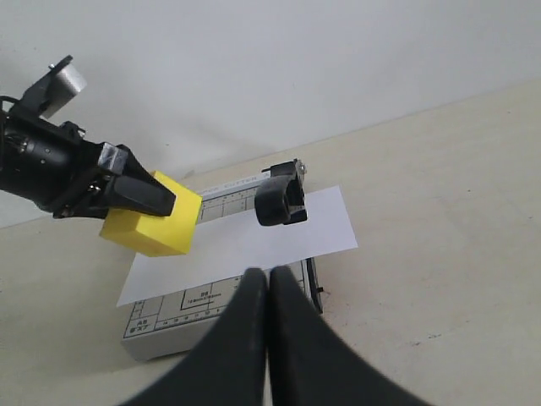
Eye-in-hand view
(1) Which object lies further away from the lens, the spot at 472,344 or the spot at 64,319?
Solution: The spot at 64,319, by depth.
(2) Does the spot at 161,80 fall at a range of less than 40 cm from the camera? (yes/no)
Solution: no
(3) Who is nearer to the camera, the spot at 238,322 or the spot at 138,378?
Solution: The spot at 238,322 sits closer.
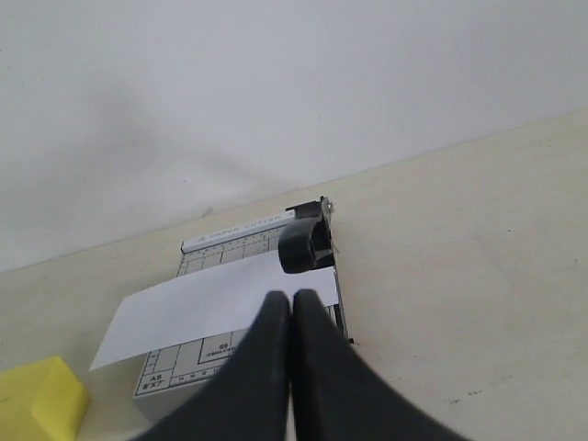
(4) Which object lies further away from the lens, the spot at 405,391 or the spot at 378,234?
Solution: The spot at 378,234, by depth.
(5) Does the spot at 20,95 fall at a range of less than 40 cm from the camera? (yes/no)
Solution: no
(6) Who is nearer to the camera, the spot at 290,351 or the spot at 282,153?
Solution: The spot at 290,351 sits closer.
